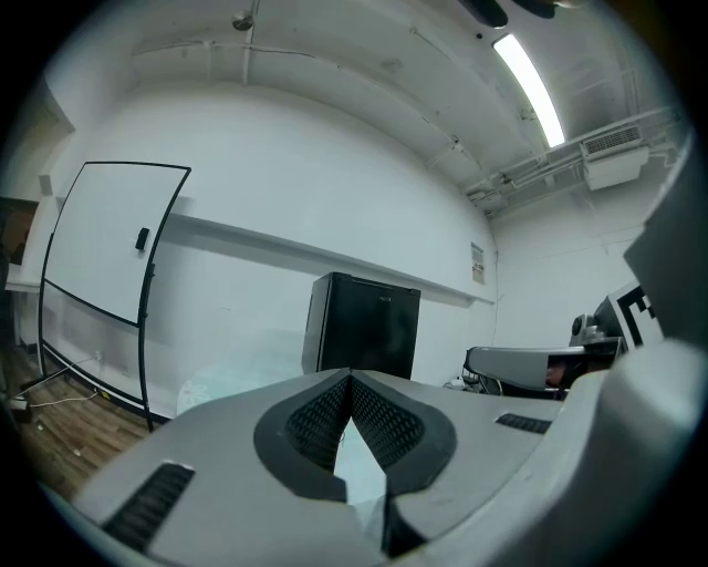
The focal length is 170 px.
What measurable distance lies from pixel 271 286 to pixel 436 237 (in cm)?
160.0

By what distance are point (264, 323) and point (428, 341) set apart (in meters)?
1.513

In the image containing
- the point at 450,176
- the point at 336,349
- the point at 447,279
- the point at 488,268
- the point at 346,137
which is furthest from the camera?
the point at 488,268

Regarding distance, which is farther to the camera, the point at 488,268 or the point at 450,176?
the point at 488,268

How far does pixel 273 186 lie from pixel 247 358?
1.115m

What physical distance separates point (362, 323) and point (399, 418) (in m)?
0.523

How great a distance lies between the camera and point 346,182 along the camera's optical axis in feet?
3.956

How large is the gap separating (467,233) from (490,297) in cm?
104.7

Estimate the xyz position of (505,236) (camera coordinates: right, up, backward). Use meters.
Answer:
(2.544, 0.810, -2.212)

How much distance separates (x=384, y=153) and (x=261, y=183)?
1252 millimetres

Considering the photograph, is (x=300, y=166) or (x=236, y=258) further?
(x=300, y=166)

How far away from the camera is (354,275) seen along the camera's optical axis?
1.299 m

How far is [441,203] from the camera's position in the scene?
69.29 inches

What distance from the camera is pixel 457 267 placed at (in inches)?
68.59

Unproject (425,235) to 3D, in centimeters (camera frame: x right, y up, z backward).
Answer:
(69.4, 48.1, -153.8)

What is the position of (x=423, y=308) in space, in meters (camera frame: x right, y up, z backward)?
(0.685, -0.244, -1.595)

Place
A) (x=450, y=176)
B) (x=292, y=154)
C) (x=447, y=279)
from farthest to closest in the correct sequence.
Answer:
(x=450, y=176), (x=447, y=279), (x=292, y=154)

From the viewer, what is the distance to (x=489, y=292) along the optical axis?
2106mm

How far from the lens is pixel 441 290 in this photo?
1.759 m

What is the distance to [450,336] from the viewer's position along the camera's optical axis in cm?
177.4

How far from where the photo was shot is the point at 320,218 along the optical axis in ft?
3.551

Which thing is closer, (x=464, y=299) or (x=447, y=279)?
(x=447, y=279)

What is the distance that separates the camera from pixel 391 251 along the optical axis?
4.325 feet
